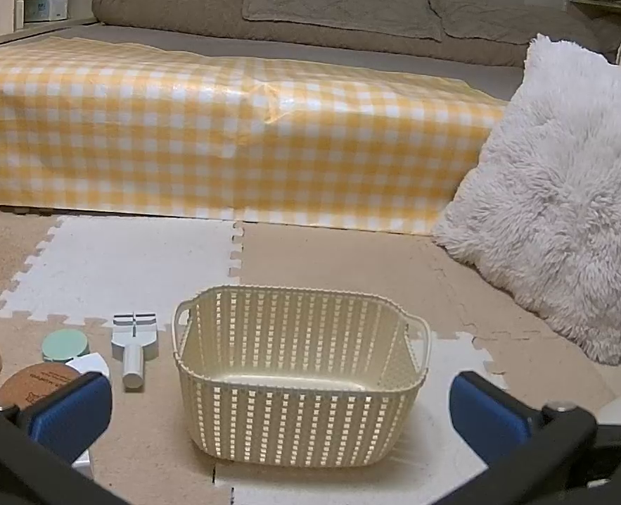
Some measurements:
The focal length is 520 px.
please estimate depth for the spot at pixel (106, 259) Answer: 26.7 inches
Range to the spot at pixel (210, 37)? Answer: 66.2 inches
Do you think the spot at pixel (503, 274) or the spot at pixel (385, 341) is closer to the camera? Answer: The spot at pixel (385, 341)
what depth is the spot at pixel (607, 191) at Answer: 22.3 inches
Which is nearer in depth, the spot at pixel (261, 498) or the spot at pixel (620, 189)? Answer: The spot at pixel (261, 498)
